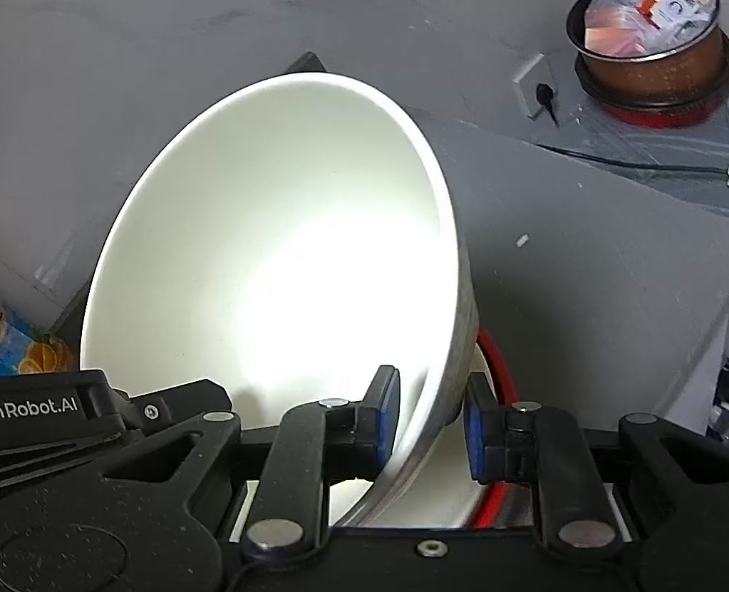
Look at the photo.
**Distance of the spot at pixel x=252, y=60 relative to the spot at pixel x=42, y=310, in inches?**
~15 in.

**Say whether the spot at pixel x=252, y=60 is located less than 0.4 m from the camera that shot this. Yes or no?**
No.

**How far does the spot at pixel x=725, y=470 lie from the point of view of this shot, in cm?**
~6 cm.

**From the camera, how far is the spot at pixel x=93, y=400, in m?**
~0.12 m.

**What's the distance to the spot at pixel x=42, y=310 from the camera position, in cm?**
~53 cm.

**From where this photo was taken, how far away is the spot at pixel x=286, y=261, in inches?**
~8 in.

